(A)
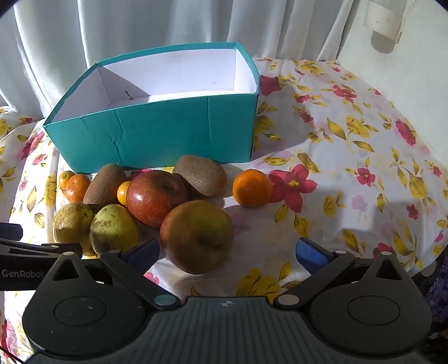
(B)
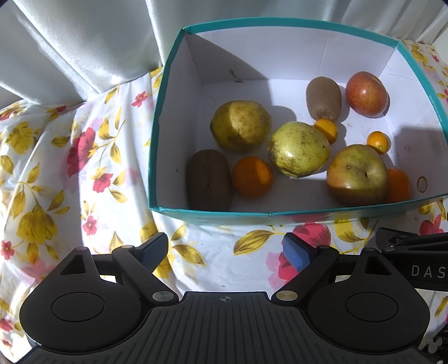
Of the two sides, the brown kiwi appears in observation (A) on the left.
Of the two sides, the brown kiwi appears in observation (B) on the right.
